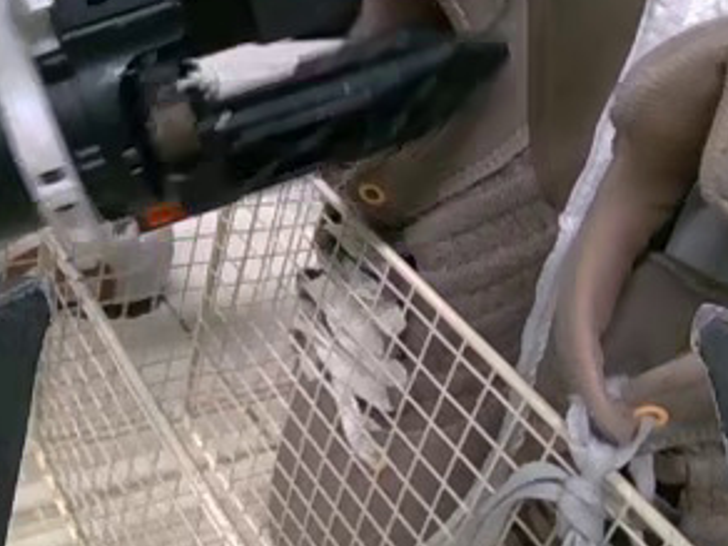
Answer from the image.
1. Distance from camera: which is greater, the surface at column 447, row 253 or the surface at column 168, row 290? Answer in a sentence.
The surface at column 168, row 290 is further away.
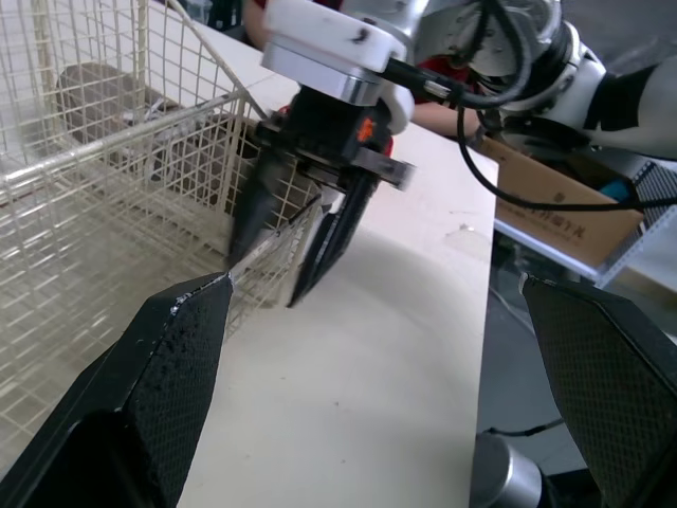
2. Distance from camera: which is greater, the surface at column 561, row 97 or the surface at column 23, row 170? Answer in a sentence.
The surface at column 561, row 97 is further away.
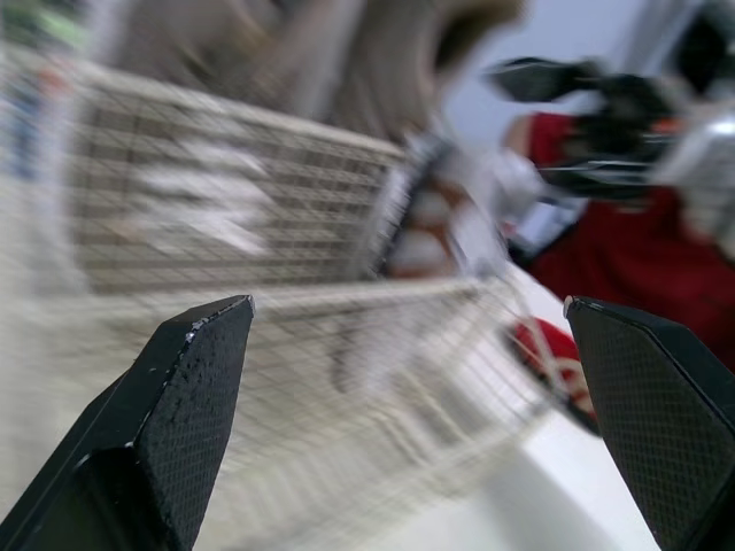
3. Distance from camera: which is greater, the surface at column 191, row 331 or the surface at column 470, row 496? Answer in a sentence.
The surface at column 470, row 496 is further away.
